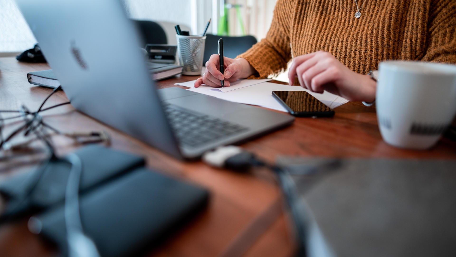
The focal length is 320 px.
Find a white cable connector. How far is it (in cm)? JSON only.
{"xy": [220, 155], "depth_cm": 31.5}
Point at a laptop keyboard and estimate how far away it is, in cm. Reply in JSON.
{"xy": [198, 126], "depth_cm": 38.1}
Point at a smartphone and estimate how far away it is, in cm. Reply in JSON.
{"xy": [302, 104], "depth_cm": 50.2}
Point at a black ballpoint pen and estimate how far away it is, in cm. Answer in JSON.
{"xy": [221, 58], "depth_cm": 65.4}
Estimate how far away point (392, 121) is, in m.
0.357
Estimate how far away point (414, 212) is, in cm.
25.1
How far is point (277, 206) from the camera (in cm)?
26.7
